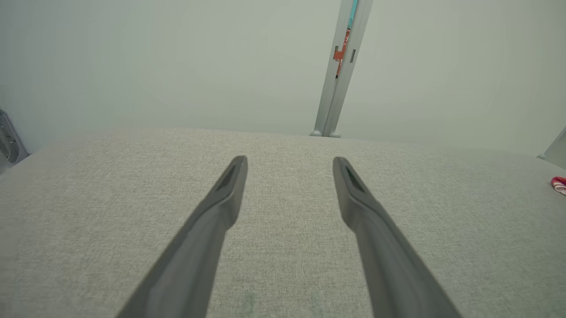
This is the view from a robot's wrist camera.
Assess if the point at (435, 75) is at a larger distance from the camera than the point at (135, 205).
Yes

What is the depth value of the grey upright post at (338, 75)?
~0.640 metres

In this picture, how far from the camera is the point at (487, 289)?
~0.182 metres

depth of the point at (349, 102)
~0.685 metres

Need depth of the point at (88, 234) from the camera.
~0.184 metres

Can you tell how far the point at (389, 301) is from the camera?
~0.054 metres

